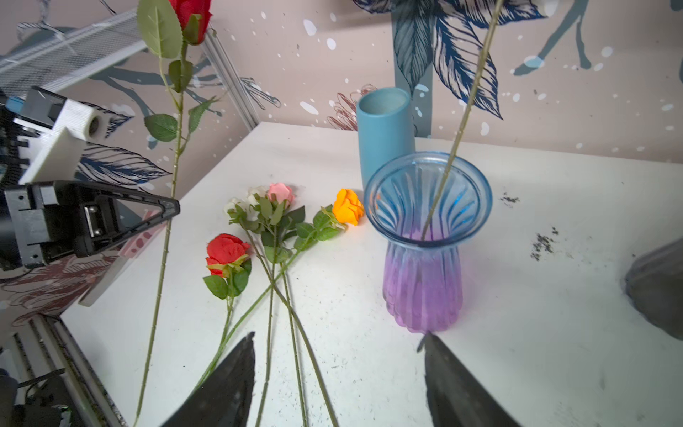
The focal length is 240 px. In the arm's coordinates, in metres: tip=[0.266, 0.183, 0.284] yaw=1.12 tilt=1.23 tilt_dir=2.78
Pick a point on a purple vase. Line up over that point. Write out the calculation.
Purple vase: pixel (423, 282)
Spot straight below the gripper: (394, 415)
Error right in the picture ≈ 0.054 m
Error up in the picture ≈ 0.085 m
Picture right, in the arm's axes = (cos(yaw), sin(yaw)) = (cos(1.12), sin(1.12)) = (0.436, 0.900)
Picture up, in the arm's axes = (-sin(yaw), cos(yaw)) = (-0.900, 0.436)
Move = error right × picture right + error up × picture up = 0.054 × (0.436, 0.900) + 0.085 × (-0.900, 0.436) = (-0.053, 0.086) m
Goal = tip + move = (0.266, 0.183) + (-0.053, 0.086) = (0.213, 0.269) m
Distance to move = √((-0.053)² + 0.086²) = 0.101 m
Lined up already (within 0.02 m)? 0.101 ≥ 0.02, so no
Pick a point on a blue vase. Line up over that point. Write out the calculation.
Blue vase: pixel (378, 125)
Spot straight below the gripper: (394, 415)
Error right in the picture ≈ 0.039 m (measured parallel to the ground, though from here the point appears left of the landing spot)
Error up in the picture ≈ 0.250 m
Picture right, in the arm's axes = (cos(yaw), sin(yaw)) = (cos(1.12), sin(1.12)) = (0.436, 0.900)
Picture up, in the arm's axes = (-sin(yaw), cos(yaw)) = (-0.900, 0.436)
Move = error right × picture right + error up × picture up = 0.039 × (0.436, 0.900) + 0.250 × (-0.900, 0.436) = (-0.208, 0.144) m
Goal = tip + move = (0.266, 0.183) + (-0.208, 0.144) = (0.058, 0.327) m
Distance to move = √((-0.208)² + 0.144²) = 0.253 m
Lined up already (within 0.02 m)? 0.253 ≥ 0.02, so no
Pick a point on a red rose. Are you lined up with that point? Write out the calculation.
Red rose: pixel (226, 248)
Spot straight below the gripper: (394, 415)
Error right in the picture ≈ -0.275 m
Error up in the picture ≈ 0.239 m
Picture right, in the arm's axes = (cos(yaw), sin(yaw)) = (cos(1.12), sin(1.12)) = (0.436, 0.900)
Picture up, in the arm's axes = (-sin(yaw), cos(yaw)) = (-0.900, 0.436)
Move = error right × picture right + error up × picture up = -0.275 × (0.436, 0.900) + 0.239 × (-0.900, 0.436) = (-0.335, -0.143) m
Goal = tip + move = (0.266, 0.183) + (-0.335, -0.143) = (-0.069, 0.040) m
Distance to move = √((-0.335)² + (-0.143)²) = 0.364 m
Lined up (within 0.02 m)? 0.364 ≥ 0.02, so no
